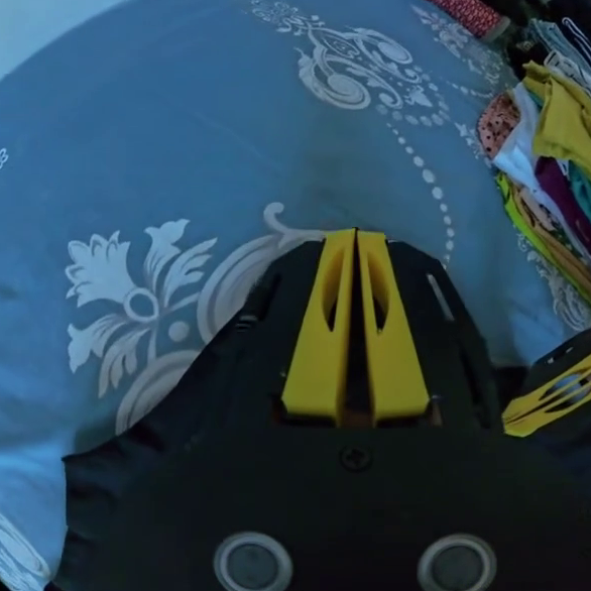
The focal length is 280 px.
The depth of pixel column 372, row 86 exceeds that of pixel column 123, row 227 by 3.6 inches.
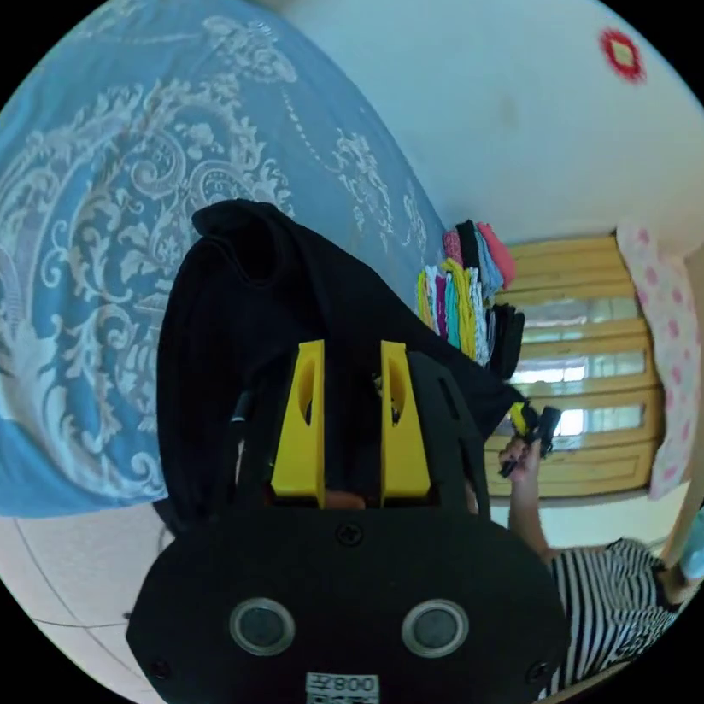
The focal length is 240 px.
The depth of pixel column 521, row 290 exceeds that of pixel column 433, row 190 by 19.7 inches.
